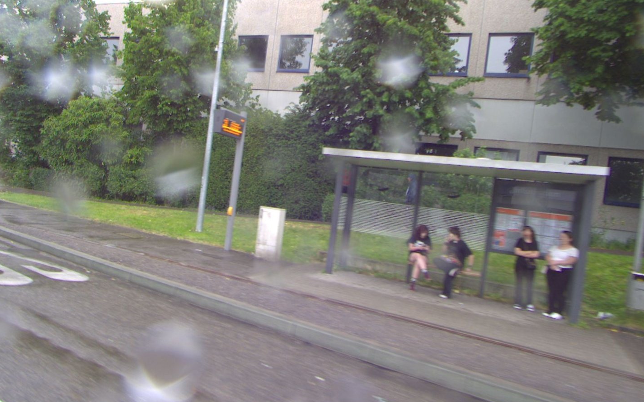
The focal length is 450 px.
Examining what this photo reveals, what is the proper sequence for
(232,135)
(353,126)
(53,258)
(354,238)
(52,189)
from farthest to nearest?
(52,189), (353,126), (354,238), (232,135), (53,258)

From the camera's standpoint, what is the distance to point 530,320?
786 cm

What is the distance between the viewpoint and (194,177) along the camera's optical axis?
1814 centimetres

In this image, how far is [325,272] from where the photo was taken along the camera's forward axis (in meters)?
9.52

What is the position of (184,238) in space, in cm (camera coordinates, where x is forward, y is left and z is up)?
(1172, 371, -96)

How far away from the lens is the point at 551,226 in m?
8.78

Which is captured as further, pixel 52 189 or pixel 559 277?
pixel 52 189

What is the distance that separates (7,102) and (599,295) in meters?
25.5

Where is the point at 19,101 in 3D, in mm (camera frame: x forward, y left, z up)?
(22121, 15748, 4958)

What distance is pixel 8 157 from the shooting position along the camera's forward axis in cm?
2318

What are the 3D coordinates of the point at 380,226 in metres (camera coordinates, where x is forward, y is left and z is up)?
(10.05, -1.27, -0.54)

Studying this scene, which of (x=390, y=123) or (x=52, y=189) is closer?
(x=390, y=123)

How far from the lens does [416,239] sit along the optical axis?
9305 mm

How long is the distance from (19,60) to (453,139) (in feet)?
63.2

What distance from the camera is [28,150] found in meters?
21.7

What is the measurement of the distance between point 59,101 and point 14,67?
2319 mm

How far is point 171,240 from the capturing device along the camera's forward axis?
36.9 ft

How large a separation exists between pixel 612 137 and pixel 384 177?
359 inches

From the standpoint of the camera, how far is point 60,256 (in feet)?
25.3

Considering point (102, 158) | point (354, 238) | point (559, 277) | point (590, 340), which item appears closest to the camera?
point (590, 340)

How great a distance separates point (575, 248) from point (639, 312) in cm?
142

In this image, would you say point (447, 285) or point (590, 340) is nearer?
point (590, 340)

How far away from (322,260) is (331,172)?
6.61 m
